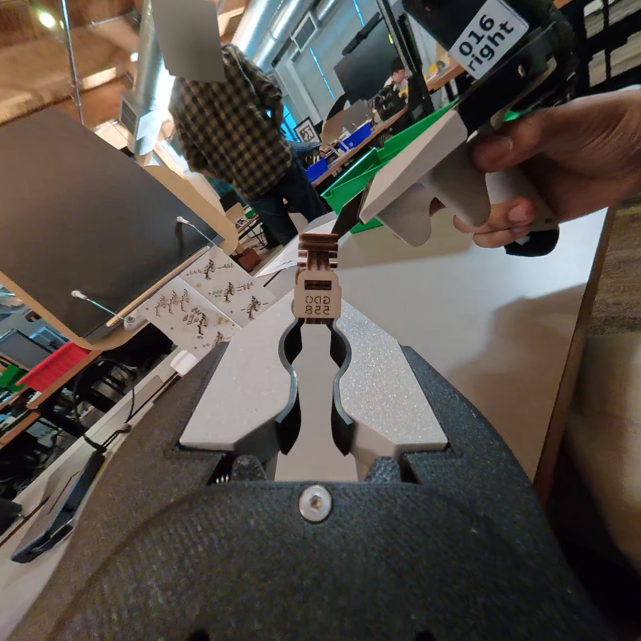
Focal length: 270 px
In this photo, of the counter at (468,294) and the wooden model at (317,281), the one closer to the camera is the wooden model.
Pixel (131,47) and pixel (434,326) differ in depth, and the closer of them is pixel (434,326).
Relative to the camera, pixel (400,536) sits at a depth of 4.6 centimeters.
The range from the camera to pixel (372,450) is 6.8 centimeters.
